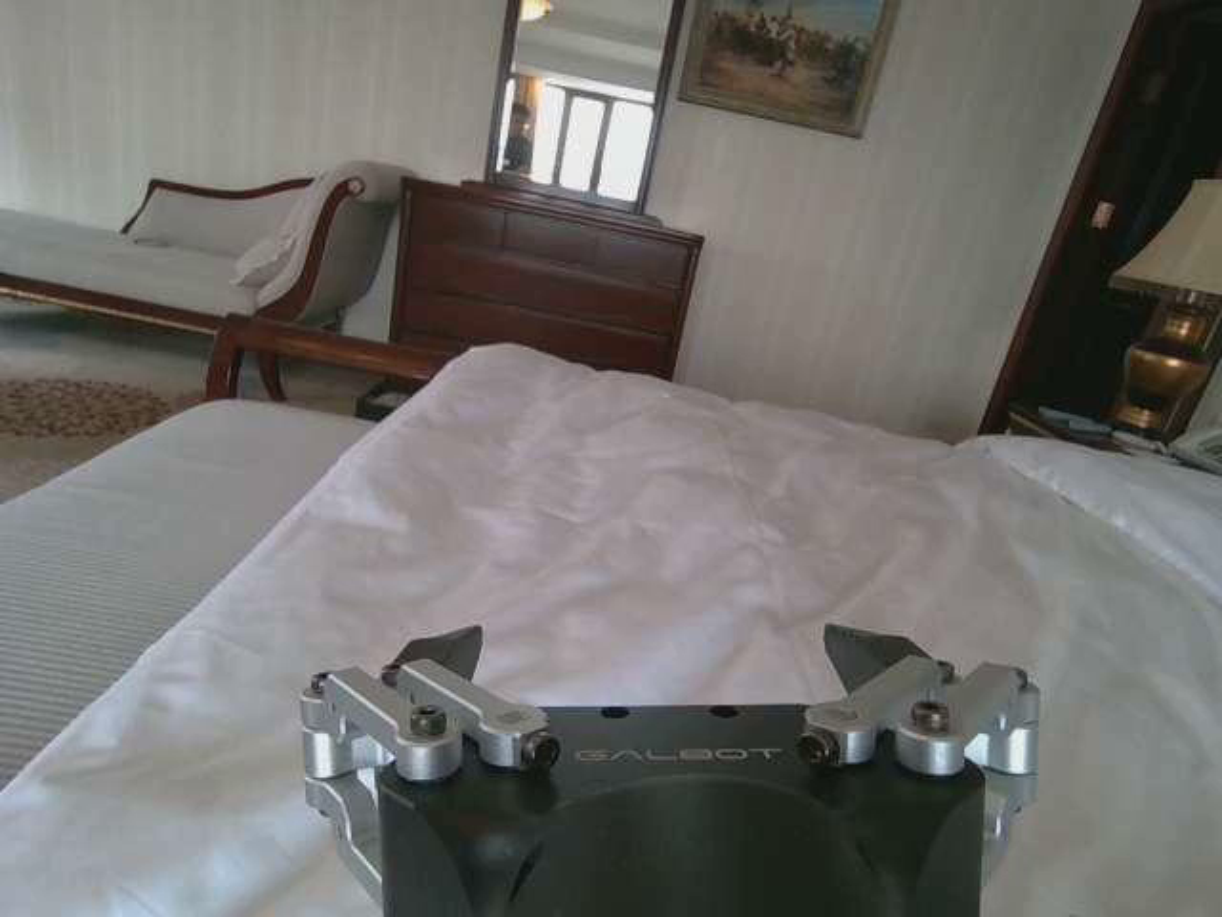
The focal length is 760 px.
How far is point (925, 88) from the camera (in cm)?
314.8
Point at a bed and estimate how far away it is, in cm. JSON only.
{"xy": [631, 518], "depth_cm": 86.5}
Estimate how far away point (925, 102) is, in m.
3.166
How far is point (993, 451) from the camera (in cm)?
158.8
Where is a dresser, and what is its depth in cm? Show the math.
Position in the image: (545, 268)
Edge pixels: (398, 257), (690, 293)
Apparent span = √((690 − 398)² + (293 − 257)²) = 294 px
True span ≈ 114.3 cm
Depth = focal length × true span ÷ apparent span = 760 × 114.3 ÷ 294 = 295.5 cm
